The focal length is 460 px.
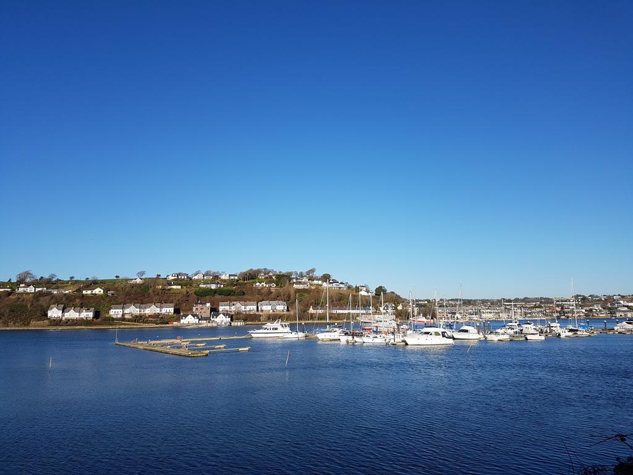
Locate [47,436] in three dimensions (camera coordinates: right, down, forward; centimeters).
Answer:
(-1478, 1095, 2503)

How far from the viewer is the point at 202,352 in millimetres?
62594

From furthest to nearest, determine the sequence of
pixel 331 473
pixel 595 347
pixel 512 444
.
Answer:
pixel 595 347 → pixel 512 444 → pixel 331 473

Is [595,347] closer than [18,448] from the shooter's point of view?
No

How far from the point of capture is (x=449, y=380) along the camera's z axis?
137ft

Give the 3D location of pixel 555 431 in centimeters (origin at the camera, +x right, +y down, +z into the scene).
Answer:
(1318, 1069, 2514)

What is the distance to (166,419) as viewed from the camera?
28531 mm

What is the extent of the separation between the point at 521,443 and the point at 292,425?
12.4 meters

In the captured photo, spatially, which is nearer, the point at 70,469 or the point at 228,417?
the point at 70,469

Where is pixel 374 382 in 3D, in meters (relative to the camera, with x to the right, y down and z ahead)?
(5.12, 12.84, 40.38)

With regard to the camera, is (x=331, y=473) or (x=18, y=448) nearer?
(x=331, y=473)

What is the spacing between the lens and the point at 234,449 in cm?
2267

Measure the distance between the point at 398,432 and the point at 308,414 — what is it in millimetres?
6383

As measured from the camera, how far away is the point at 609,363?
5191 centimetres

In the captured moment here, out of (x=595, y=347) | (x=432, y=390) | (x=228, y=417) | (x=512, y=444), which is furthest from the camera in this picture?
(x=595, y=347)

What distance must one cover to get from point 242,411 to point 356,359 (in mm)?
30106

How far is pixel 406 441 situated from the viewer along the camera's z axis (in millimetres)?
23719

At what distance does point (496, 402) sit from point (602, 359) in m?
33.6

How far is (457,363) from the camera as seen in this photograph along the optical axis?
5259cm

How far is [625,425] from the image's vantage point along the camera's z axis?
84.6 ft

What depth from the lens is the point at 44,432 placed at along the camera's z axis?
85.3 ft

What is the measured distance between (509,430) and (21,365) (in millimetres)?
54607

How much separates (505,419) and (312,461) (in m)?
13.4
